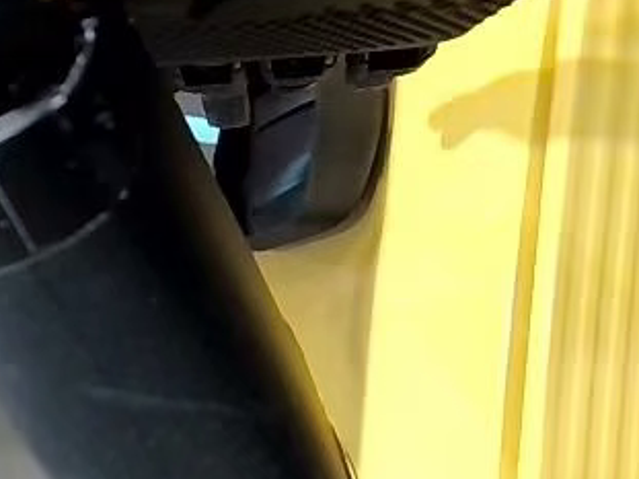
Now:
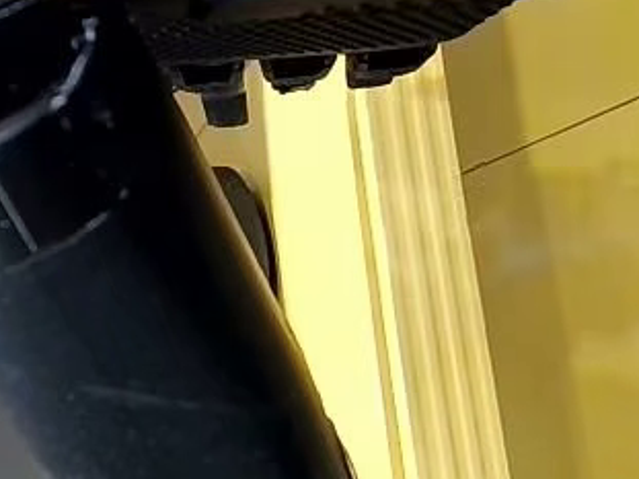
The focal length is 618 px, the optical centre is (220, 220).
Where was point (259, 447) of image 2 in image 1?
on the gripper
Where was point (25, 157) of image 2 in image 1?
on the gripper
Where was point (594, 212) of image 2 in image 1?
out of view
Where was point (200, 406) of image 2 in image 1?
on the gripper
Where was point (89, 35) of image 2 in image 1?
on the gripper
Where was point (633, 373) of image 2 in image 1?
out of view
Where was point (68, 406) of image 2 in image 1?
on the gripper
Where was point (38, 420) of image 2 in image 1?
on the gripper
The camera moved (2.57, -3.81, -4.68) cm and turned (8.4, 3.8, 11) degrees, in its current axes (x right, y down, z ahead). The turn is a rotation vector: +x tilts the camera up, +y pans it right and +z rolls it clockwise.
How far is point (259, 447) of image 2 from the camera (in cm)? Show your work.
Same point in image 1: it moves with the camera, so can't triangulate
Depth by eye ≈ 6.8 cm
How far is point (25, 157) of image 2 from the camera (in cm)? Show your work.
Same point in image 1: it moves with the camera, so can't triangulate
Depth by eye ≈ 5.4 cm
